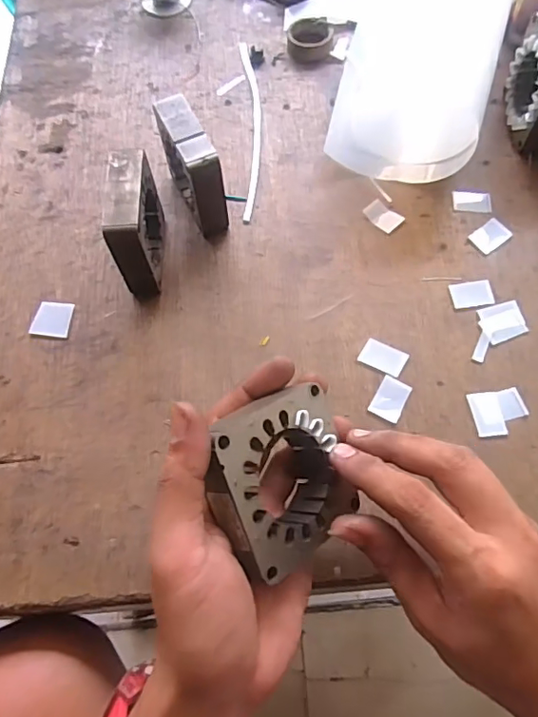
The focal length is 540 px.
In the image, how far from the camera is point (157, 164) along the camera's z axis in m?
0.455

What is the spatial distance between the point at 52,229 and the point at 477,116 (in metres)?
0.343

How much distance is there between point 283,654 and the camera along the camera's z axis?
250 mm

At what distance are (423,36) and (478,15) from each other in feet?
0.144

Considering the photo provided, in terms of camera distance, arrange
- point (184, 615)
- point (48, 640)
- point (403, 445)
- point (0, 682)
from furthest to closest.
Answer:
point (48, 640)
point (0, 682)
point (403, 445)
point (184, 615)

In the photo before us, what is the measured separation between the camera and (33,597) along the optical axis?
0.318 meters

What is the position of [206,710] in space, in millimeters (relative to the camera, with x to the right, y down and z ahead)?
(-26, 149, 227)

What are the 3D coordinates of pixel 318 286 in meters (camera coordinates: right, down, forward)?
(0.037, -0.054, 0.400)

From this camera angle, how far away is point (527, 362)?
367 mm

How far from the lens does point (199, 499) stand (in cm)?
22.6

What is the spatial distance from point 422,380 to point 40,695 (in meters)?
0.303

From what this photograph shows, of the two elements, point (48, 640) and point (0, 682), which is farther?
point (48, 640)

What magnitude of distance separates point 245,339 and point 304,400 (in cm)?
12.6

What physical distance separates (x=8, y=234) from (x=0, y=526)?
22.9cm

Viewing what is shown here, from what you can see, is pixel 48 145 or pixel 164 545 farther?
pixel 48 145

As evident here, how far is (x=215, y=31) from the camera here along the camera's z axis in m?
0.527

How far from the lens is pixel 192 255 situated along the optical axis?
1.371 feet

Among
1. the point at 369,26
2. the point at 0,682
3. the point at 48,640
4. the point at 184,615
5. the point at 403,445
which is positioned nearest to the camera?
the point at 184,615

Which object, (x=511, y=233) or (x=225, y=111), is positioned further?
(x=225, y=111)

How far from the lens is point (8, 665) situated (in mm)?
321

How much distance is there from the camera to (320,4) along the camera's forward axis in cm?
54.0

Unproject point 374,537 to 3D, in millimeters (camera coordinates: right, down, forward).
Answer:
(50, 84, 251)

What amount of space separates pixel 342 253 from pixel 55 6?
0.417 m
